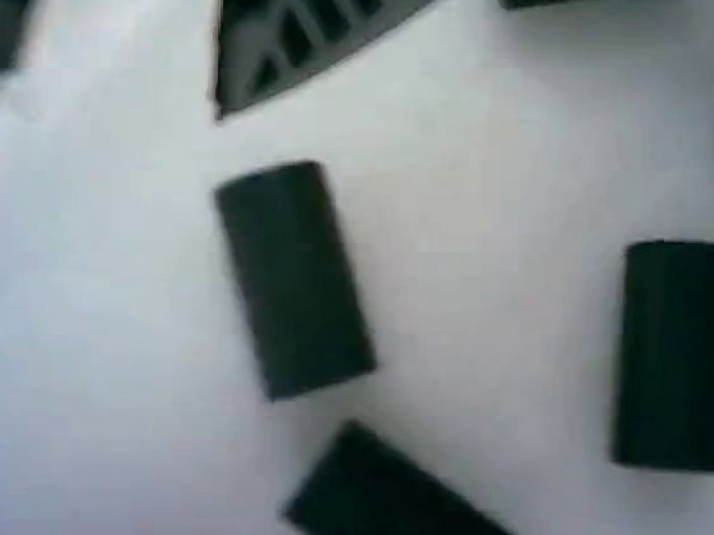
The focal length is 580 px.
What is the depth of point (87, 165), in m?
0.21
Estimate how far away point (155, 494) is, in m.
0.21
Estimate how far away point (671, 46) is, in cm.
23.9
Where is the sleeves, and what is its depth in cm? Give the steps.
Location: (295, 279)
Edge pixels: (266, 170), (323, 387)
Span in pixels = sqrt((323 - 266)^2 + (387 - 170)^2) = 224 px
True span: about 7.6 cm
Depth = focal length * true span / span in pixels = 580 * 7.6 / 224 = 19.7 cm
